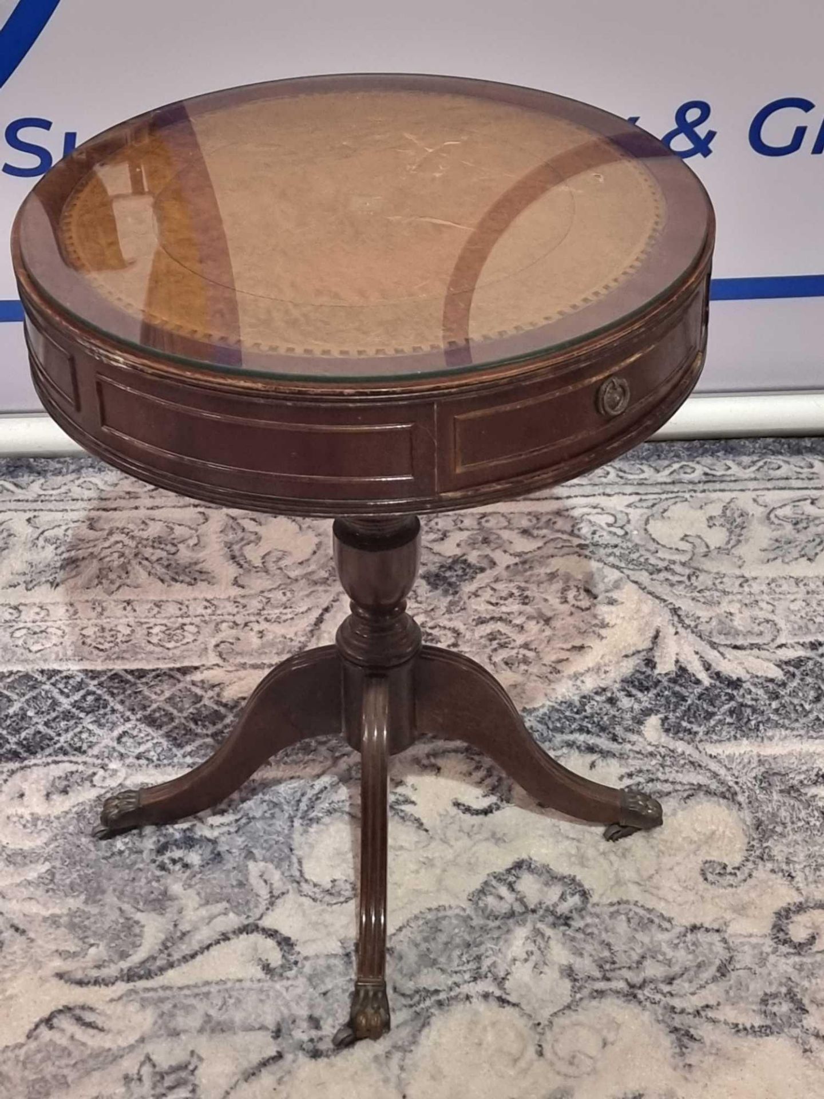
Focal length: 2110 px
[request] As seen in the photo, which lies farther from the camera: the splayed curved leg at pixel (371, 873) or the wooden drawer front at pixel (265, 442)? Tell me briefly.
[reply] The splayed curved leg is the more distant one.
[request] longest dimension the circular glass top protector at pixel (365, 229)
Give it in m. Tell me briefly.
[reply] Best guess, 0.51 m.
[request] How far off is the circular glass top protector at pixel (365, 229) from the splayed curved leg at pixel (371, 873)? Give it in m. Tell me briefly.
[reply] I get 0.54 m.
